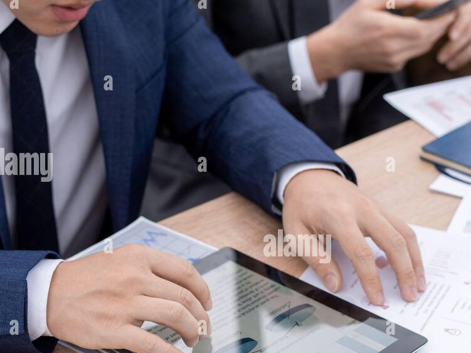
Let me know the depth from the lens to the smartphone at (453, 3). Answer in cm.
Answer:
About 166.9 centimetres from the camera.
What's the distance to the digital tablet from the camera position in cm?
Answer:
Close to 113.2 centimetres.
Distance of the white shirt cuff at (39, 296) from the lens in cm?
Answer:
The white shirt cuff at (39, 296) sits about 113.4 centimetres away.
